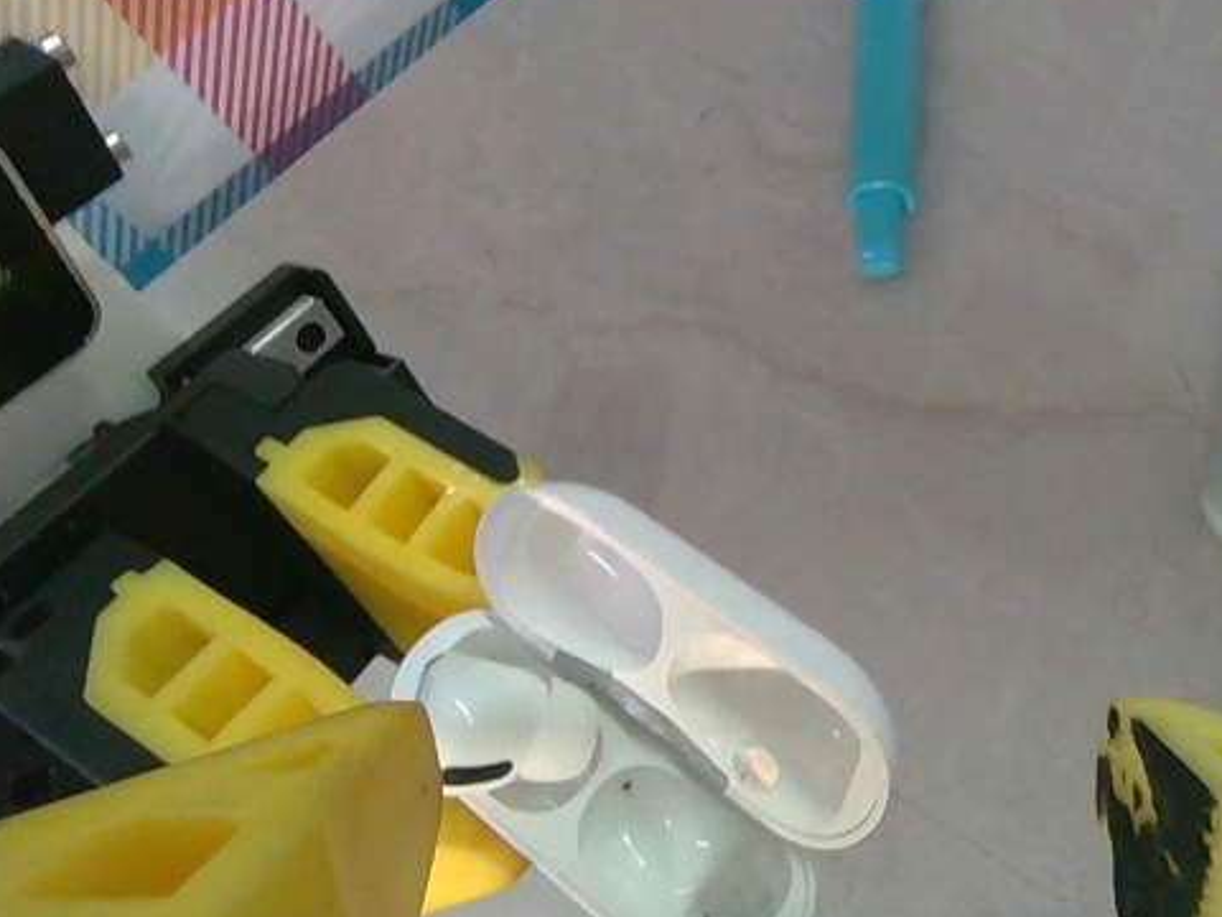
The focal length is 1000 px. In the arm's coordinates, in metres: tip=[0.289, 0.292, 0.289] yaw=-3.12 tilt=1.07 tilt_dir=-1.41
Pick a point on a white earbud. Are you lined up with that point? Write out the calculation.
White earbud: at (510, 727)
Going straight down, the gripper lands at: (816, 804)
Offset right in the picture ≈ -0.038 m
Offset up in the picture ≈ 0.011 m
Picture right, in the arm's axes = (cos(yaw), sin(yaw)) = (cos(-3.12), sin(-3.12)) = (-1.000, -0.022)
Picture up, in the arm's axes = (-sin(yaw), cos(yaw)) = (0.022, -1.000)
Move = offset right · picture right + offset up · picture up = -0.038 · (-1.000, -0.022) + 0.011 · (0.022, -1.000) = (0.038, -0.010) m
Target = tip + move = (0.289, 0.292) + (0.038, -0.010) = (0.327, 0.282) m
Length of the move = √(0.038² + (-0.010)²) = 0.039 m
Lined up (within 0.02 m)? 0.039 ≥ 0.02, so no
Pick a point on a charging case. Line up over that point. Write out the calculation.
Charging case: at (742, 752)
Going straight down, the gripper lands at: (816, 804)
Offset right in the picture ≈ -0.009 m
Offset up in the picture ≈ 0.006 m
Picture right, in the arm's axes = (cos(yaw), sin(yaw)) = (cos(-3.12), sin(-3.12)) = (-1.000, -0.022)
Picture up, in the arm's axes = (-sin(yaw), cos(yaw)) = (0.022, -1.000)
Move = offset right · picture right + offset up · picture up = -0.009 · (-1.000, -0.022) + 0.006 · (0.022, -1.000) = (0.009, -0.006) m
Target = tip + move = (0.289, 0.292) + (0.009, -0.006) = (0.298, 0.286) m
Length of the move = √(0.009² + (-0.006)²) = 0.011 m
Lined up to begin with (within 0.02 m)? 0.011 < 0.02, so yes
